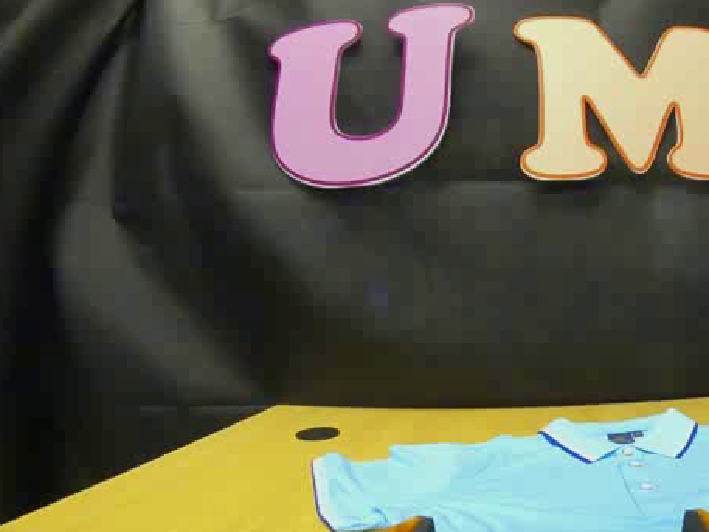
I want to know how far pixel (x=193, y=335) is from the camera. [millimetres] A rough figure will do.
About 733 mm from the camera.
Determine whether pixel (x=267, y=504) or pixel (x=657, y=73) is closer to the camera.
Pretty sure it's pixel (x=267, y=504).
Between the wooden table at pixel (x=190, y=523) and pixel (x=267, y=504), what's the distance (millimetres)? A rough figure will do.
Roughly 72 mm.
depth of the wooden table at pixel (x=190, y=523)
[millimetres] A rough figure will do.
Maybe 335 mm.
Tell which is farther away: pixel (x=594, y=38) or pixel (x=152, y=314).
Pixel (x=152, y=314) is the more distant one.
